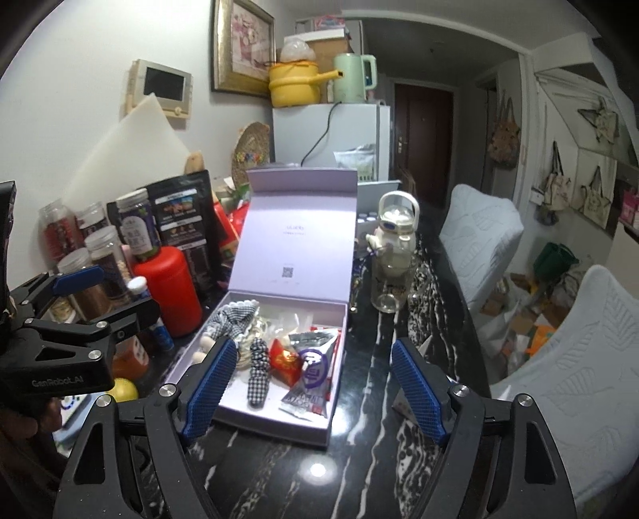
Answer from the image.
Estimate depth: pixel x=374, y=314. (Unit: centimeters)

46.6 cm

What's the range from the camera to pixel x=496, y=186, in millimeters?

1765 mm

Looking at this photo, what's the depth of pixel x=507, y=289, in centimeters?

133.1 cm

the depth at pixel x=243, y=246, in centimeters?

46.5 cm

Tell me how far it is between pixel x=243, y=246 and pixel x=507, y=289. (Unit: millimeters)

1730 mm

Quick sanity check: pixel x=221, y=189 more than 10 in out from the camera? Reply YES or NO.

YES

